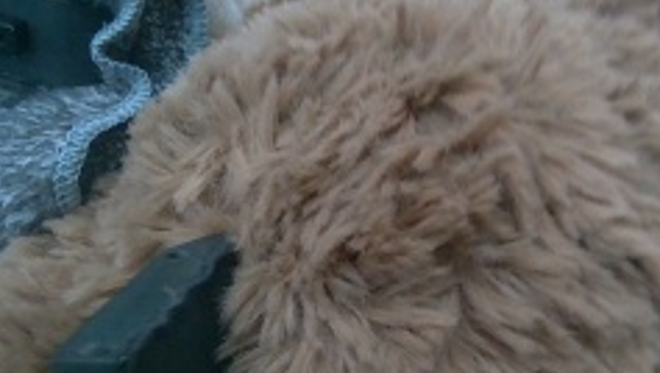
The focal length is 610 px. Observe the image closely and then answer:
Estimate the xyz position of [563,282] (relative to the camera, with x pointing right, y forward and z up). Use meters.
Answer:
(0.031, 0.076, -0.013)

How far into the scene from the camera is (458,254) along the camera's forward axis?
8.0 centimetres

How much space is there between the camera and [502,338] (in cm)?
7.6

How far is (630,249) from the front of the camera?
0.250ft

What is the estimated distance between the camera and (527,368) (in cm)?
7.5

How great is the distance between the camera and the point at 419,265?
8.1cm

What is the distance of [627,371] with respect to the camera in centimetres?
7.3

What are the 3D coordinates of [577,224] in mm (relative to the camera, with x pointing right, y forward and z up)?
(33, 77, -5)

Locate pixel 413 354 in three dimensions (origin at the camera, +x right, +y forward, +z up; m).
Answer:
(0.011, 0.078, -0.022)

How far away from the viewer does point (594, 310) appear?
7.5 centimetres

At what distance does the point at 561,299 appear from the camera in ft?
0.25

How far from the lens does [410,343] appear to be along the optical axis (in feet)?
0.26
